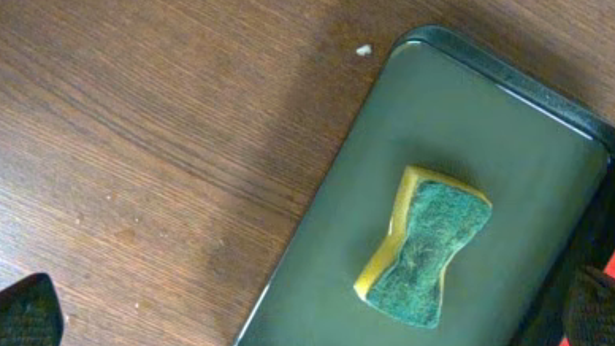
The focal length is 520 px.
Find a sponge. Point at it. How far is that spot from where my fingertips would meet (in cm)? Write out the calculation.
Where the fingertips would meet: at (312, 299), depth ≈ 9.5 cm
Sponge: at (439, 208), depth ≈ 32.2 cm
Ahead = object depth − fingertip depth = 32.2 − 9.5 = 22.7 cm
Right of the fingertips ≈ 7.8 cm
Down from the fingertips ≈ 2.4 cm
Straight-line distance = √(ahead² + right² + down²) = √(22.7² + 7.8² + 2.4²) = 24.1 cm
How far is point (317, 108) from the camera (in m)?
0.340
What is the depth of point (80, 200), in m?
0.335
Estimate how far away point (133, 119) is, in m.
0.332
